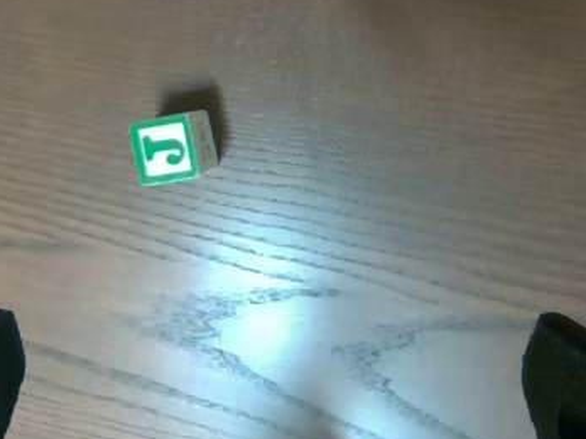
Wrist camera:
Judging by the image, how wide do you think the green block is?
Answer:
approx. 3.8 cm
